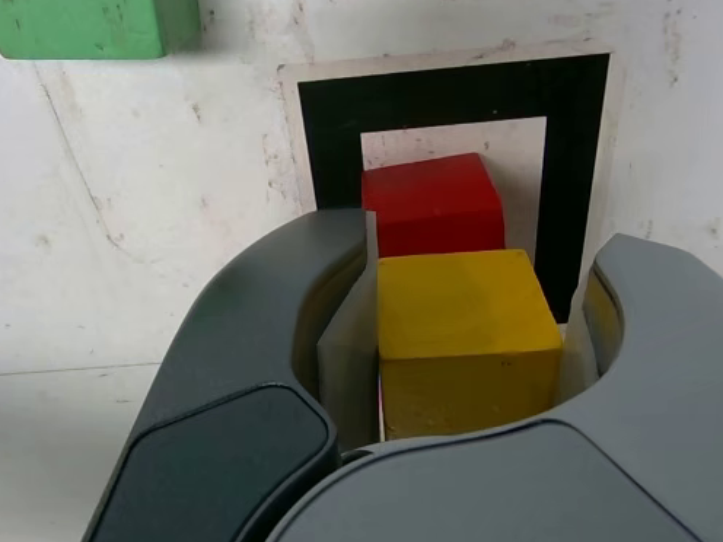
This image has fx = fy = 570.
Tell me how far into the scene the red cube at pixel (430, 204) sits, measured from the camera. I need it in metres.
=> ~0.171 metres.
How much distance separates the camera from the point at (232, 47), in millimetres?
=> ~173 millimetres.
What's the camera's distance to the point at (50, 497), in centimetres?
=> ~29.3 centimetres.
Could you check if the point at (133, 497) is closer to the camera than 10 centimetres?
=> Yes.
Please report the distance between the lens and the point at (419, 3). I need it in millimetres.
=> ~168 millimetres.
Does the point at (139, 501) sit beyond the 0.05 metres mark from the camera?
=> Yes.
